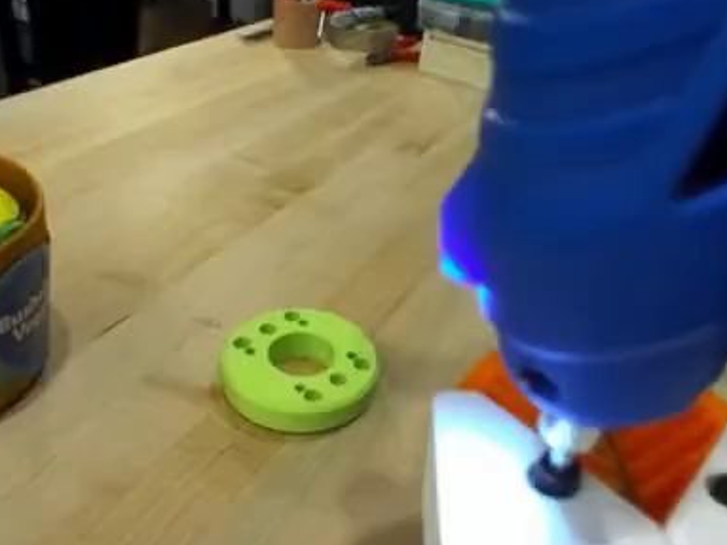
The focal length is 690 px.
Let me know the depth of the point at column 192, row 171. Use cm. Round it. Reply in plain English.
Depth: 58 centimeters.

Calculate the distance from the point at column 192, row 171 to the point at column 530, row 331. Use cm. Round it. Reply in plain English.
Around 53 centimeters, point to point.

I want to know how far the point at column 562, row 228 is from the point at column 255, row 251. Use cm. Round it. Reply in plain English.
I get 43 centimeters.

How far is the point at column 726, row 18 located from the point at column 135, row 149 (cm)? Round it. Reply in plain English.
About 59 centimeters.

closest to cam between the point at column 701, row 255 and the point at column 255, row 251? Reply in plain English.
The closer one is the point at column 701, row 255.

How far is the point at column 135, row 149 beyond the point at column 530, row 331 as seen from the camera (cm)? Round it. Reply in plain English.
Roughly 51 centimeters.

